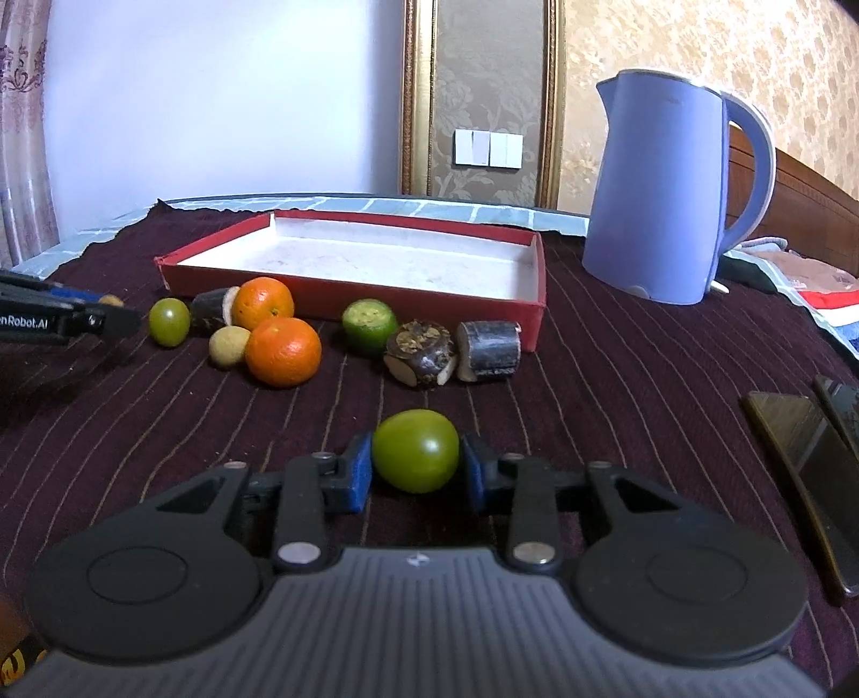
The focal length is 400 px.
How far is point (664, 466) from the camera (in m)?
0.161
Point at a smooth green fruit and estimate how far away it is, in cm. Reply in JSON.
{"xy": [416, 450], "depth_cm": 12.5}
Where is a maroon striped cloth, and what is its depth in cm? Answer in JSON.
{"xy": [617, 376], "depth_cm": 22.6}
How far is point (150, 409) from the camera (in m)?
0.185
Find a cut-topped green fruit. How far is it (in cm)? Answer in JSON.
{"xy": [370, 325], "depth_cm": 23.4}
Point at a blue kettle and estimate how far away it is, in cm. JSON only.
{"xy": [660, 198], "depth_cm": 30.6}
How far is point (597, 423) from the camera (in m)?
0.190
